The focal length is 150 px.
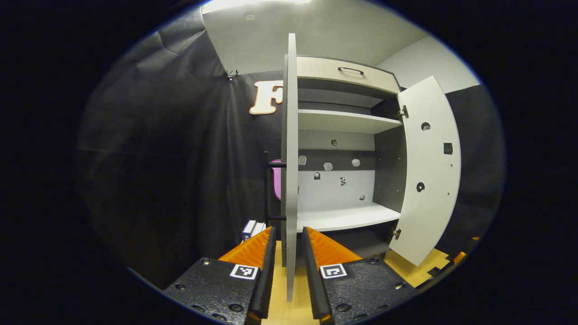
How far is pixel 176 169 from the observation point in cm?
40.5

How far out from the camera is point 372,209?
23.46 inches

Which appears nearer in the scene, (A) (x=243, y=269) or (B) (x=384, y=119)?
(A) (x=243, y=269)

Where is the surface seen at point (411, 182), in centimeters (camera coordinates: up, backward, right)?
(-7.6, -40.3, 47.0)

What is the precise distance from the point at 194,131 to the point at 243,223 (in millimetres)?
689

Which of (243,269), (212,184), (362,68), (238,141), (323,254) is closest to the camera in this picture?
(243,269)

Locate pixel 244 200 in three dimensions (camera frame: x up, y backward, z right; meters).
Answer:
(-0.254, -0.845, -0.271)

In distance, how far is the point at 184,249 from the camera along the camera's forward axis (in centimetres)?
35.3

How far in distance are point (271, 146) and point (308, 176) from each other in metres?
0.30

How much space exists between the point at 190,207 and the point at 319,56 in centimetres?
88.0

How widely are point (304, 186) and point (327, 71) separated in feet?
1.99

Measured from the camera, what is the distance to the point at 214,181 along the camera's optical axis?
692 mm

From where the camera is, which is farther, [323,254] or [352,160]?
[352,160]

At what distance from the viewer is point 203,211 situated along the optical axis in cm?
56.3

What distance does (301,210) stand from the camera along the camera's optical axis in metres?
0.67

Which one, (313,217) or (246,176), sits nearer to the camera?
(313,217)

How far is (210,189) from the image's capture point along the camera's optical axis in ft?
2.11

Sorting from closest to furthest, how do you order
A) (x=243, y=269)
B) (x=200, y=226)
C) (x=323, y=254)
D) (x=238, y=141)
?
(x=243, y=269) < (x=323, y=254) < (x=200, y=226) < (x=238, y=141)

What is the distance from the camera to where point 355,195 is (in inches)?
28.72

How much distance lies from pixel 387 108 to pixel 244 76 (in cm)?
95.7

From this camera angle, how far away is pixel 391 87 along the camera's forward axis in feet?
1.35

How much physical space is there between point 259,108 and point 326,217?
78.1 centimetres

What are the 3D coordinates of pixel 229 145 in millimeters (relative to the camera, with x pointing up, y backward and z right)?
(135, -839, -366)
